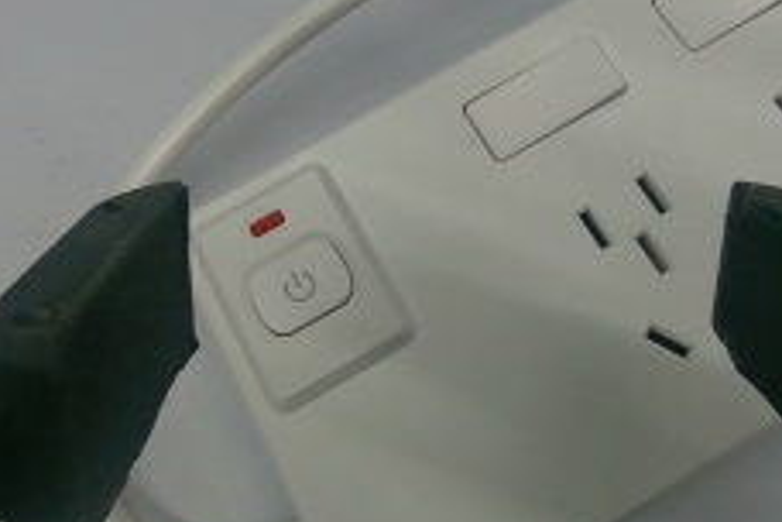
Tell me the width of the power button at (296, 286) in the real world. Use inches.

0.7

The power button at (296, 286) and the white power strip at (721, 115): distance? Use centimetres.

8.5

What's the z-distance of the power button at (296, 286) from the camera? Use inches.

5.3

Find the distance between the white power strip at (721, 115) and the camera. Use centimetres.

14.0

